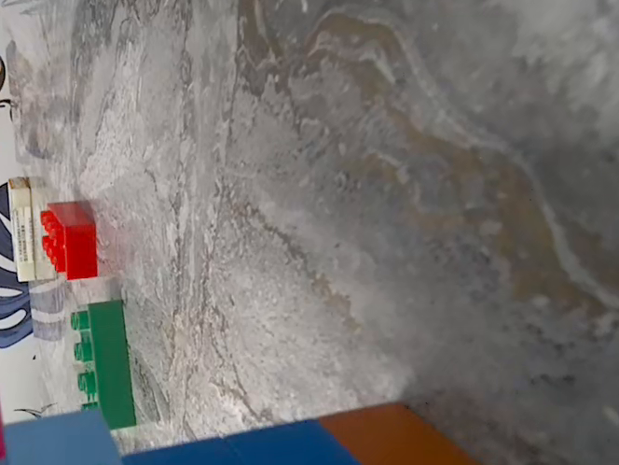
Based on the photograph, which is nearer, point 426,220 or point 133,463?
point 133,463

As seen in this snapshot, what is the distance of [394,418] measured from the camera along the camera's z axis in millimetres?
124

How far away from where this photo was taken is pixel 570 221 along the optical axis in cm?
9.9

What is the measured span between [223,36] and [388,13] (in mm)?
75

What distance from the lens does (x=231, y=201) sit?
0.634 feet

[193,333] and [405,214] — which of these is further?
[193,333]

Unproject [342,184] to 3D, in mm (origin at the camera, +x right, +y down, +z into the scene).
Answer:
(6, -9, 144)

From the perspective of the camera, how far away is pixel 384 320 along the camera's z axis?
5.27 inches

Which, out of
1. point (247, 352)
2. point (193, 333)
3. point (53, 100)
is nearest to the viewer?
point (247, 352)

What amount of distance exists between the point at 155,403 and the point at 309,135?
6.58 inches

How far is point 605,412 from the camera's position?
9.5 centimetres

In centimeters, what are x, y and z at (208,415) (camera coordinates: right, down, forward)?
(-3.7, 6.1, 22.0)

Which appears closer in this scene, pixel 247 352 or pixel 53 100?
pixel 247 352

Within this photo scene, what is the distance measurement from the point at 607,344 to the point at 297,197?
0.08 m

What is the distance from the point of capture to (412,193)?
12.6 centimetres

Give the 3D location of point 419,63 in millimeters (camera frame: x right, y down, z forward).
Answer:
(18, -27, 124)

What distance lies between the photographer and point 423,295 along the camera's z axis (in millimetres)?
124

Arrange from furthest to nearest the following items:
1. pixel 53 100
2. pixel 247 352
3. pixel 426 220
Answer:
pixel 53 100, pixel 247 352, pixel 426 220

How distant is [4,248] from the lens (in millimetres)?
724

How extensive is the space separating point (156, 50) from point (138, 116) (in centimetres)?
3.4

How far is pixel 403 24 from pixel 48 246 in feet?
0.98

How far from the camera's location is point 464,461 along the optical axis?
113 mm

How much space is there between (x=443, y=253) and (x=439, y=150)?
1.7 cm
